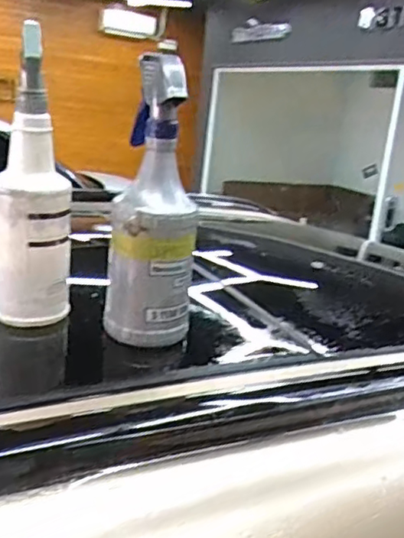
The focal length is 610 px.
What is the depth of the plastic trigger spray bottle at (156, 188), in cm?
63.9
